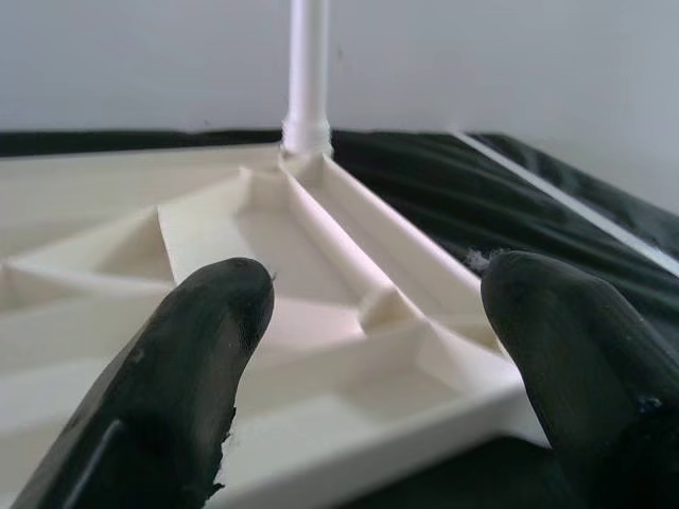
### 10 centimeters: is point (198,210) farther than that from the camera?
Yes

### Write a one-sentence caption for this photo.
A gripper's dark fingers hover near a ribbed white plastic piece with a post standing at its corner.

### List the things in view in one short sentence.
Two black gripper fingers, a white plastic piece with raised ribs, an upright white post, black sheeting with a white strip, and a plain pale wall.

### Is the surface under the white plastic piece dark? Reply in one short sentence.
Yes, the surface beneath it is black.

